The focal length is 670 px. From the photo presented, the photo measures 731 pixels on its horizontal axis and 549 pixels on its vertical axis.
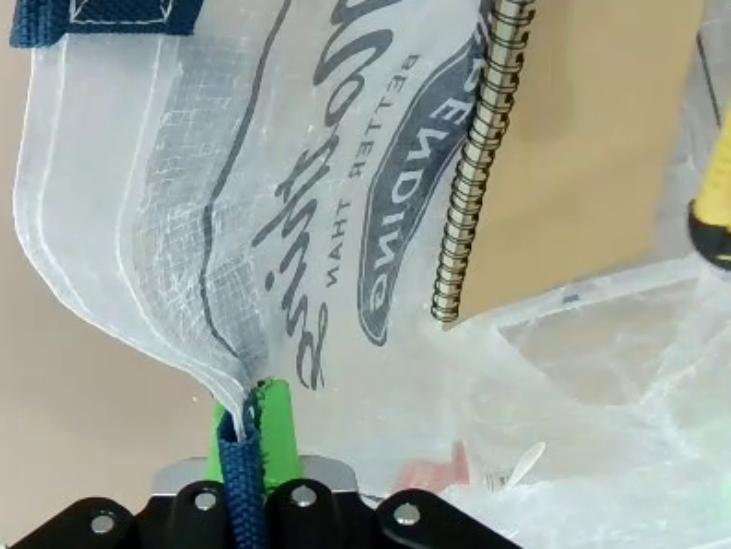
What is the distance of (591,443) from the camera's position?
33.1cm

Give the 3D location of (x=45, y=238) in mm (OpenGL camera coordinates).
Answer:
(-56, 6, -108)

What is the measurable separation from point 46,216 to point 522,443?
27.3 centimetres

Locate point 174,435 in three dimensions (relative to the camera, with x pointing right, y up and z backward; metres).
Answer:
(-0.111, -0.095, -0.373)

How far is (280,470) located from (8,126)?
26.8 cm

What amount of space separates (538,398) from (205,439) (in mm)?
190

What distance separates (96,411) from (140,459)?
41 millimetres

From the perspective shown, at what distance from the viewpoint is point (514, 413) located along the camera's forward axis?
1.057 ft

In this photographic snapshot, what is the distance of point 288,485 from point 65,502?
1.092 feet

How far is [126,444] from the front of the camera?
37.2 cm

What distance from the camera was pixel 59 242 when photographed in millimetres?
110

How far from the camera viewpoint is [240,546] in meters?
0.109

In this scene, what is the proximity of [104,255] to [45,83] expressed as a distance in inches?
1.34

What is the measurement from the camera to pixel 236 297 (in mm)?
144

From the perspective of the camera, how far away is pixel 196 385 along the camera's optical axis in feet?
1.199

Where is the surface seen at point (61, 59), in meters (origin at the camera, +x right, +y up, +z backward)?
(-0.047, 0.034, -0.094)

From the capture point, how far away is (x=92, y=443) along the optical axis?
0.368 m

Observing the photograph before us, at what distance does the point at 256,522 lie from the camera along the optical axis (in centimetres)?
11.3
